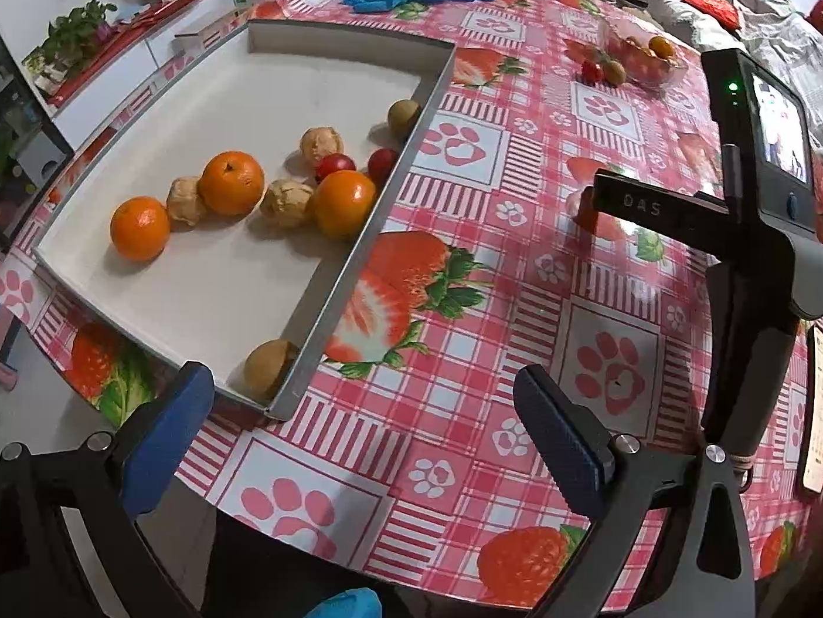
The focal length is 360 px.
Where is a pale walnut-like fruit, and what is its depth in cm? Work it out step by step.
Location: (285, 205)
Edge pixels: (280, 226), (295, 181)
Size in pixels = √((295 − 280)² + (226 − 181)²) = 47 px
True size ≈ 2.5 cm
Depth = focal length × true size / size in pixels = 360 × 2.5 / 47 = 19.1 cm
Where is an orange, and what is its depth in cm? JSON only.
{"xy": [233, 178], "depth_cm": 18.6}
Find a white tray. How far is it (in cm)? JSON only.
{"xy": [226, 287], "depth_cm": 18.6}
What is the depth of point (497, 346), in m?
0.16
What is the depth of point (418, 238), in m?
0.20
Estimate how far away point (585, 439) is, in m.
0.07
